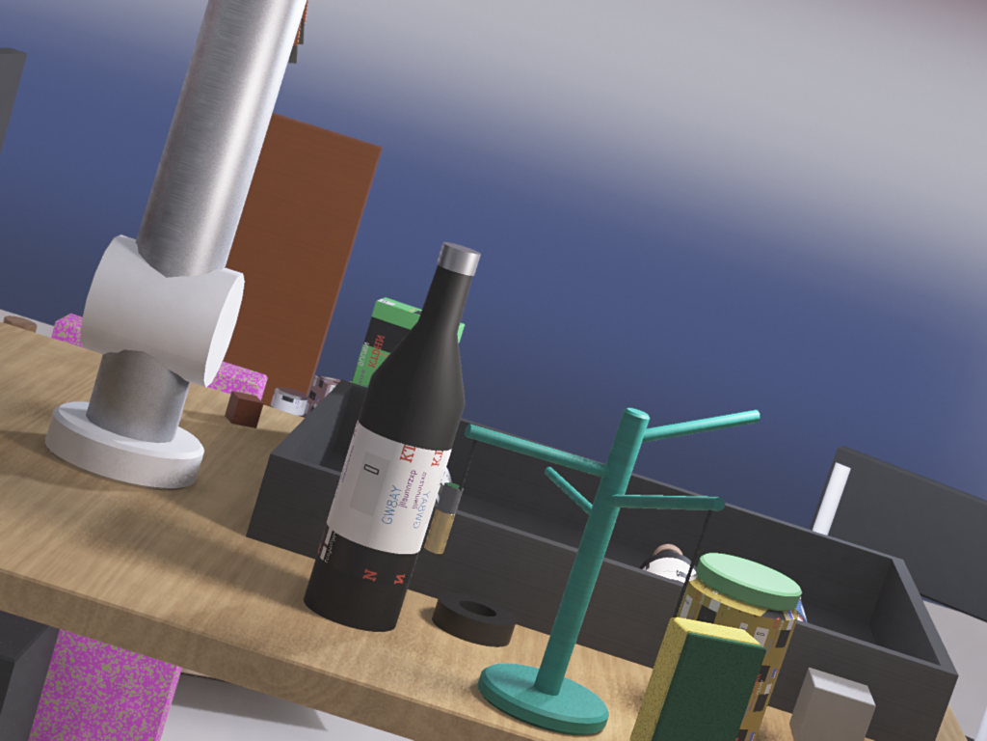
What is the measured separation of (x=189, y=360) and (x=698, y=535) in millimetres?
599

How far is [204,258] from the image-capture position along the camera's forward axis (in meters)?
1.798

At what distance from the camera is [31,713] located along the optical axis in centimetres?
328.9

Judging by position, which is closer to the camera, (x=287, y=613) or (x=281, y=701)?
(x=287, y=613)

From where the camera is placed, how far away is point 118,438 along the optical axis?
1799 millimetres

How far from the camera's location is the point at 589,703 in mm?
1556

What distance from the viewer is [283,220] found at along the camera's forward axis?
17.020 ft

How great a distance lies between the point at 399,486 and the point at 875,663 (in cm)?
44.1

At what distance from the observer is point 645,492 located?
83.29 inches

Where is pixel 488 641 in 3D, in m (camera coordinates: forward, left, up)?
(1.663, 0.004, -0.216)

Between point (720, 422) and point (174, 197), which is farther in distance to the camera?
point (174, 197)

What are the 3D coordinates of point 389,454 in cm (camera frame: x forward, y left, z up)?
(158.1, 7.9, -6.4)

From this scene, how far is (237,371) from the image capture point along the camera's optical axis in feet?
10.693

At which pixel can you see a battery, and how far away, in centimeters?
[443,518], 148.9 centimeters

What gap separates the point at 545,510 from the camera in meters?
2.127

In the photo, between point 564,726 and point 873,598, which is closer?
point 564,726

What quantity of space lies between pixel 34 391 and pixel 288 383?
3240 millimetres

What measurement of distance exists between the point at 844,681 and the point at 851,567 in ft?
1.406
